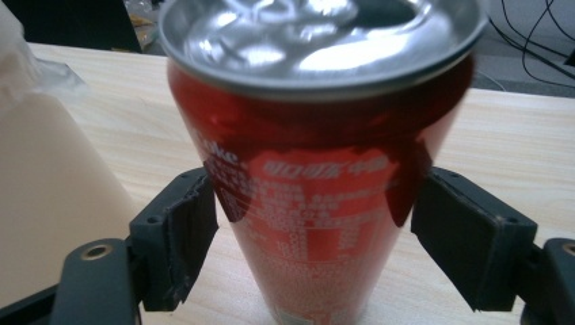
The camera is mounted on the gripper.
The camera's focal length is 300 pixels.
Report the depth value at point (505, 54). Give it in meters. Approx. 1.407 meters
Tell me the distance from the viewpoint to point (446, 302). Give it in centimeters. Approx. 15.1 centimeters
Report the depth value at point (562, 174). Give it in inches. Approx. 7.8 inches
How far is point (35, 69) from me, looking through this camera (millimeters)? Approx. 92 millimeters
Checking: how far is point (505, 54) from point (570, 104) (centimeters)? Approx. 149.9 centimeters
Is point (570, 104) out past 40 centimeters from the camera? No
